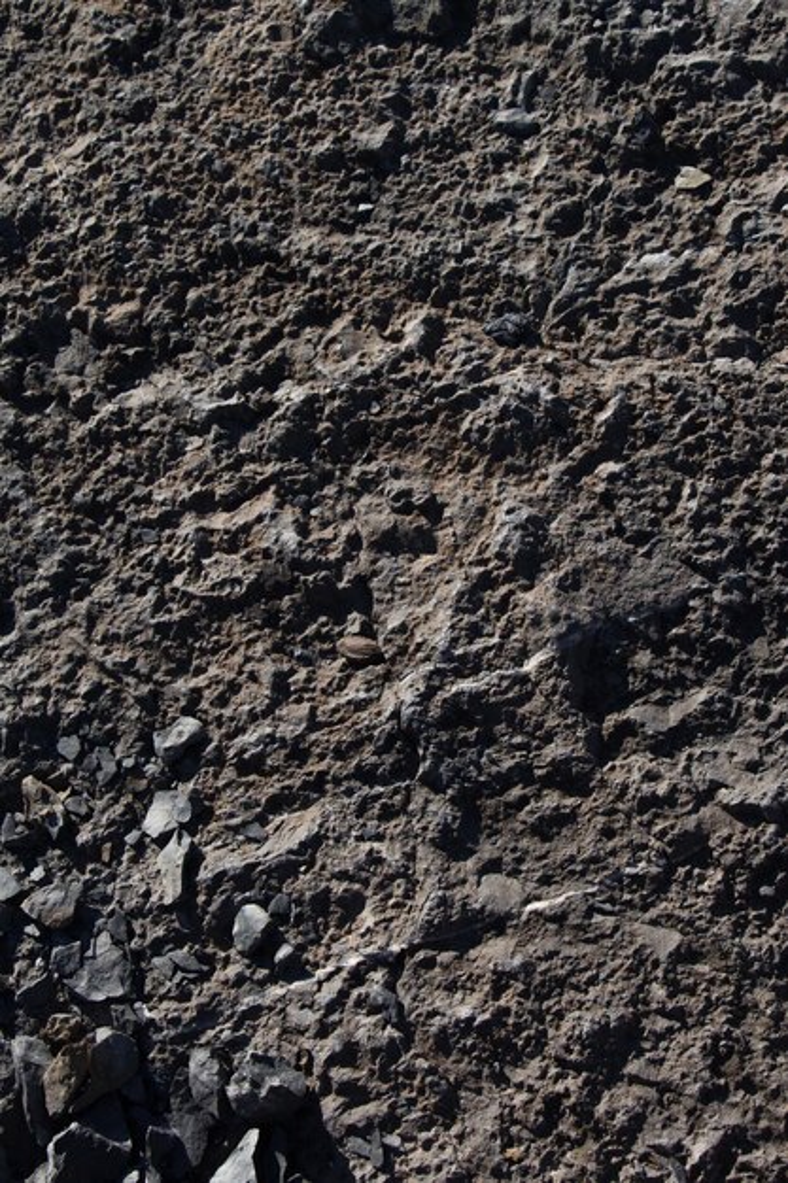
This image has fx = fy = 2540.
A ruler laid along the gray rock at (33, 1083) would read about 0.06 m.
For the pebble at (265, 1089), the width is 0.04 m.
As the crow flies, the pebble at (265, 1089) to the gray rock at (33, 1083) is 0.14 m.
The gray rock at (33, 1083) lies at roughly 1.44 m from the camera.
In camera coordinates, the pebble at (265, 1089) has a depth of 1.40 m.
